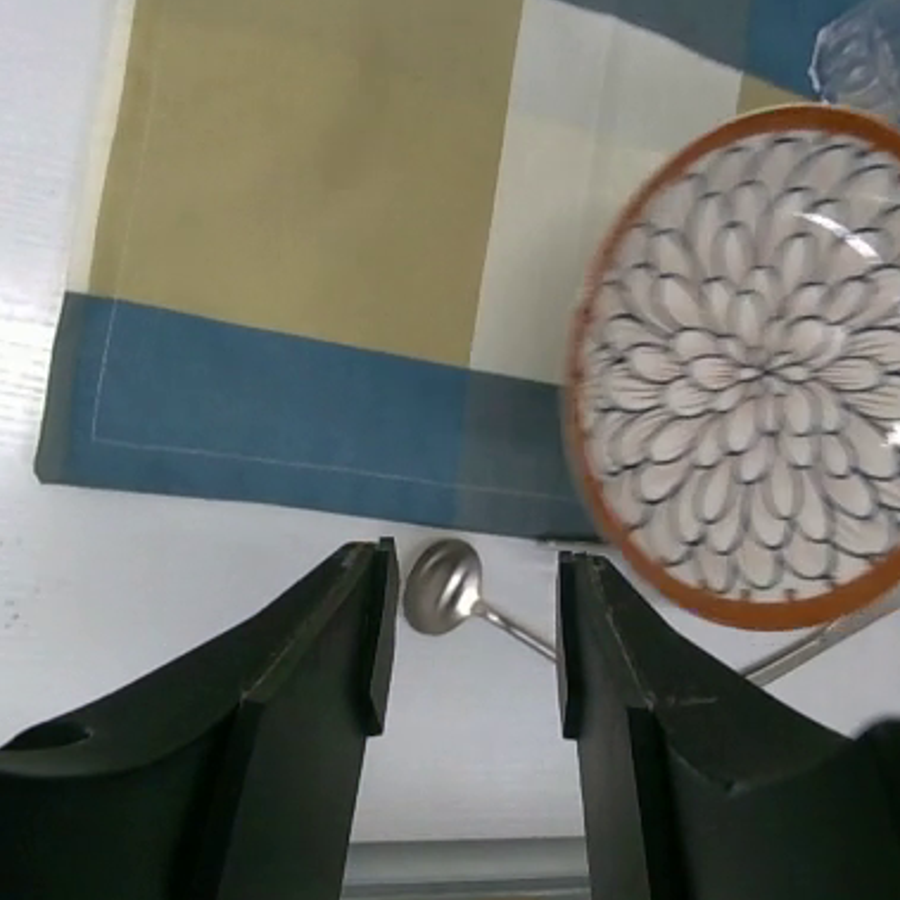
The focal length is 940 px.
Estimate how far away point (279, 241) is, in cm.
42.7
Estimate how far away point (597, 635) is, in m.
0.105
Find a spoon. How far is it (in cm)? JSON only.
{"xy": [442, 592], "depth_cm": 45.2}
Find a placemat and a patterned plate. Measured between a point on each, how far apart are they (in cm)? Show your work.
Placemat: at (400, 93), depth ≈ 44.8 cm
Patterned plate: at (789, 324), depth ≈ 38.0 cm
Offset in the image plane ≈ 20.6 cm
Depth offset = 44.8 - 38.0 = 6.8 cm
Straight-line distance = sqrt(offset in the image plane^2 + depth offset^2) = sqrt(20.6^2 + 6.8^2) = 21.7 cm
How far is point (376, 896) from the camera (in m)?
0.457
